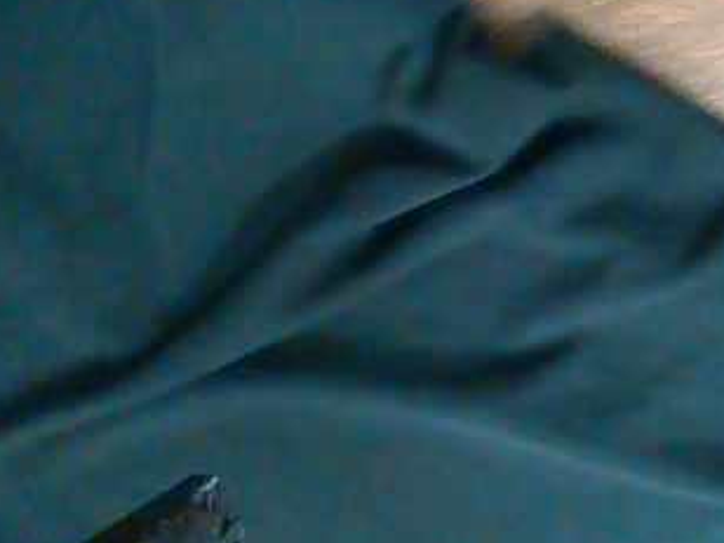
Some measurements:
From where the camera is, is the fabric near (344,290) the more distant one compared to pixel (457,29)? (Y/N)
Y
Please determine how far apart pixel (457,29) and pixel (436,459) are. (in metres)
about 0.183 m
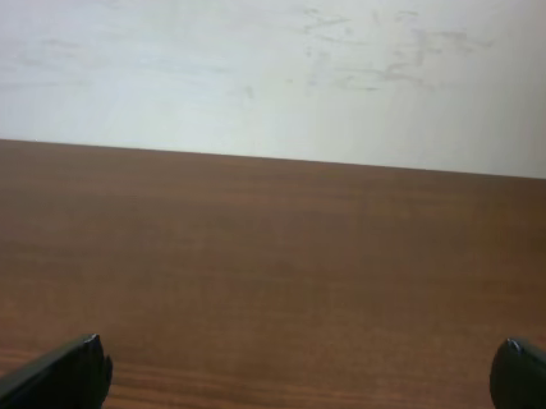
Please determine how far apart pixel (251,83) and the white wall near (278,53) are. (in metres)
about 0.056 m
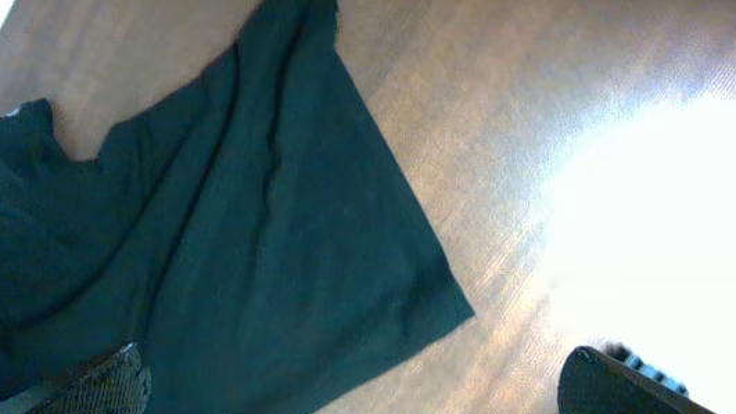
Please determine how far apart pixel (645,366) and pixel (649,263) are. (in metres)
about 0.092 m
